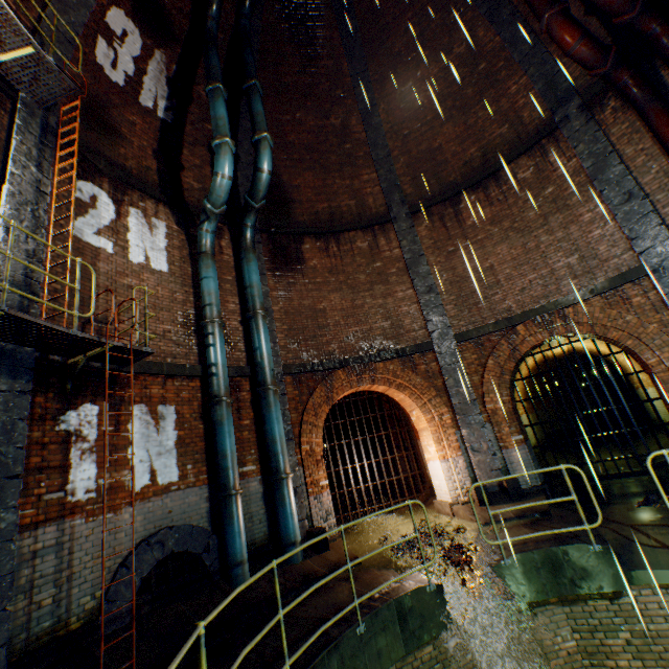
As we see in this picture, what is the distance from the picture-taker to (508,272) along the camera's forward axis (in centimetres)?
1027

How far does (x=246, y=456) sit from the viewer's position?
8.13 meters

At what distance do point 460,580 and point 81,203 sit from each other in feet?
35.3

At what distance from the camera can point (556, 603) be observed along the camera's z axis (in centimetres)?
576

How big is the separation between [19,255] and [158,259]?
124 inches

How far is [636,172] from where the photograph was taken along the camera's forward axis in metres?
8.27

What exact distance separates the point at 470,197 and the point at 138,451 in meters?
11.9

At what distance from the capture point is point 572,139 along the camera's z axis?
30.4 feet

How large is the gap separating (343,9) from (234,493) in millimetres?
15144

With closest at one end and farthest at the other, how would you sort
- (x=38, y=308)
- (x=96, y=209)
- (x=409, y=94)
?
(x=38, y=308), (x=96, y=209), (x=409, y=94)

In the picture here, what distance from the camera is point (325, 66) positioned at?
12117 mm

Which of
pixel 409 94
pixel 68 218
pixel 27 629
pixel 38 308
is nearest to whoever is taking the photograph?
pixel 27 629

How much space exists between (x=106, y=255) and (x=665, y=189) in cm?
1285

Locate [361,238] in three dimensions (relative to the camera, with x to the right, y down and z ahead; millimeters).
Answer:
(966, -3467, 12125)

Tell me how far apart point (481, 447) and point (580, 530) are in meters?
3.07

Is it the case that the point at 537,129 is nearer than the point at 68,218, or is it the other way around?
the point at 68,218

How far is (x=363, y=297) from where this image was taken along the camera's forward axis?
1133 centimetres

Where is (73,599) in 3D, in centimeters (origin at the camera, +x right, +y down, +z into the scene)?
(-385, 391, 493)

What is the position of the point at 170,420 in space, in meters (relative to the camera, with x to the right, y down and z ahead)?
(-3.54, 1.86, 7.23)

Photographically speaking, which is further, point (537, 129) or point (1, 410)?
point (537, 129)

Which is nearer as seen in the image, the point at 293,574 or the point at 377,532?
the point at 293,574

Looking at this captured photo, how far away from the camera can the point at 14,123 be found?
612cm

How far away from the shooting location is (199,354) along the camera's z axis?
834cm
